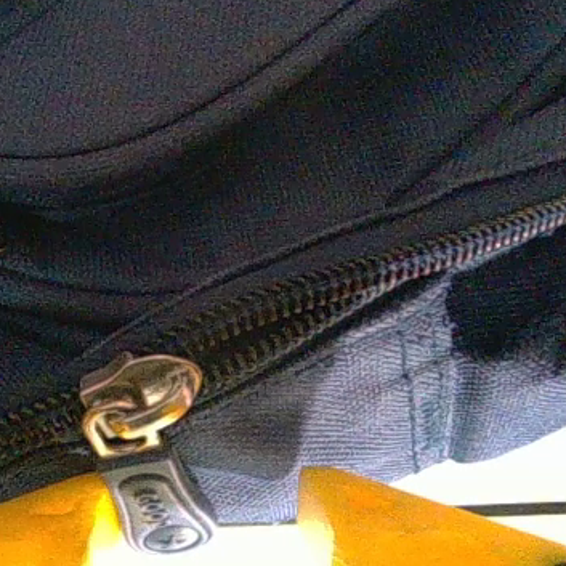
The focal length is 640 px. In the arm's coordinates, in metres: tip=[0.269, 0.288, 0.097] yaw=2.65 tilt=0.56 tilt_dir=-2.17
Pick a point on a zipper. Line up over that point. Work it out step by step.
Zipper: pixel (250, 332)
Spot straight below the gripper: (207, 499)
Gap right in the picture: about 0.006 m
Gap up in the picture: about 0.025 m
Picture right, in the arm's axes = (cos(yaw), sin(yaw)) = (cos(2.65), sin(2.65)) = (-0.882, 0.472)
Picture up, in the arm's axes = (-sin(yaw), cos(yaw)) = (-0.472, -0.882)
Move = gap right * picture right + gap up * picture up = 0.006 * (-0.882, 0.472) + 0.025 * (-0.472, -0.882) = (-0.017, -0.019) m
Goal = tip + move = (0.269, 0.288) + (-0.017, -0.019) = (0.252, 0.269) m
Distance to move = sqrt((-0.017)^2 + (-0.019)^2) = 0.025 m
Lined up before moving (within 0.02 m)? 0.025 >= 0.02, so no
